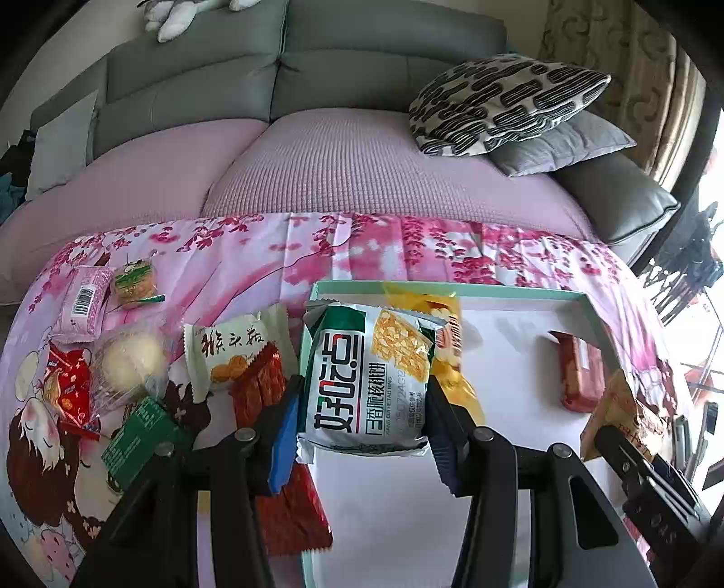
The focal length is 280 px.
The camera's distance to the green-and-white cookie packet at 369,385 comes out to 10 centimetres.
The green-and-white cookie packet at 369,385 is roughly 5 centimetres across.
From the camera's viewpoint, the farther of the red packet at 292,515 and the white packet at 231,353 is the white packet.
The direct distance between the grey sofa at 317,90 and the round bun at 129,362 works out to 82 centimetres.
